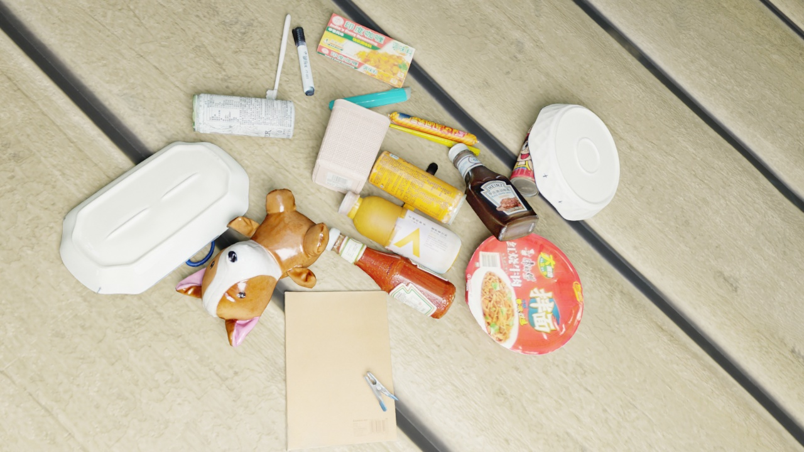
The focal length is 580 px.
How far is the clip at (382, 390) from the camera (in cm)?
78.7
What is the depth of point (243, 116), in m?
0.840
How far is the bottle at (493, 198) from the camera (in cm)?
91.1
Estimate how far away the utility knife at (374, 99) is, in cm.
97.1
